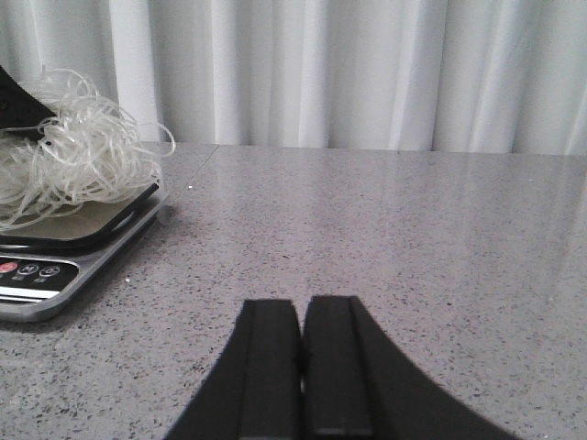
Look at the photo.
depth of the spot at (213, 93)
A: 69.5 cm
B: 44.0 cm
A
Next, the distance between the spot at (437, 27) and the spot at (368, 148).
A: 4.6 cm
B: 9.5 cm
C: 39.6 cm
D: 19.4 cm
D
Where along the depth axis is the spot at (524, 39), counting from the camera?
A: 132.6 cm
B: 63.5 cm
B
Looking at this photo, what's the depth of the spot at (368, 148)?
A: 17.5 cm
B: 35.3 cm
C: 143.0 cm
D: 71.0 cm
D
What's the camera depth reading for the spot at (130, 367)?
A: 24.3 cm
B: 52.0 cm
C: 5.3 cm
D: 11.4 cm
A
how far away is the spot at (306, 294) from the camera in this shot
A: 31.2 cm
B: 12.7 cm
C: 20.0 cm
A
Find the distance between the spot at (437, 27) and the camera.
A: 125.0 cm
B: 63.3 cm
B
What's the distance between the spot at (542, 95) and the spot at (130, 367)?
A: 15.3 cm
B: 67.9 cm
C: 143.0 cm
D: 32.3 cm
B
